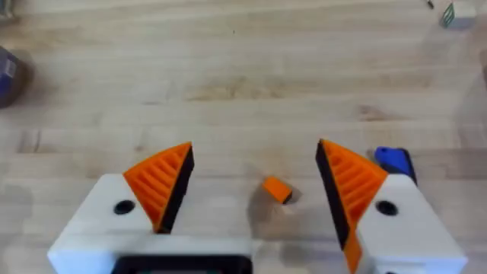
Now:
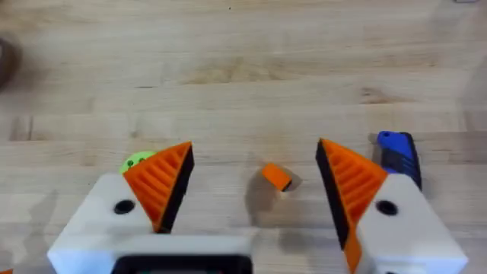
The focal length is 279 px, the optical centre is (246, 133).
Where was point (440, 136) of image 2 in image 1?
[436, 152]
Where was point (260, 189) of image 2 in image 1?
[261, 203]
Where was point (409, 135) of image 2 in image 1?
[406, 150]
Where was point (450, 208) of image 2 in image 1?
[448, 223]
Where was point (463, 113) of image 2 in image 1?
[457, 131]
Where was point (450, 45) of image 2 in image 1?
[442, 67]
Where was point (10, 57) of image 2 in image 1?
[23, 74]
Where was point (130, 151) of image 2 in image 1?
[134, 164]
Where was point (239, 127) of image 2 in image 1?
[241, 142]
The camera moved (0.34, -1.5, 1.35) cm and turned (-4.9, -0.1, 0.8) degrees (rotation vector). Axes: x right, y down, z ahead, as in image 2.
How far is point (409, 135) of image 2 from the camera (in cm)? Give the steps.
Same point in image 1: (406, 150)
Lens distortion: small
Corrected for the turn = (406, 150) rotated by (4.9, 0.1, -0.8) degrees = (407, 124)
Shift in y = 124 - 135 = -11 px
Pixels from centre = 124 - 133 = -9 px
Depth = (focal length * move down - pixels from centre * move ahead) / shift = (279 * (-1.5) - (-9) * 1.35) / (-11) = (-418.5 - (-12.15)) / (-11) = -406.35 / (-11) = 36.9 cm
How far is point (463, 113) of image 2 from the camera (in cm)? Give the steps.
Same point in image 1: (457, 131)
Lens distortion: small
Corrected for the turn = (457, 131) rotated by (4.9, 0.1, -0.8) degrees = (459, 104)
Shift in y = 104 - 113 = -9 px, too small to triangulate
Estimated depth ~ 39.5 cm
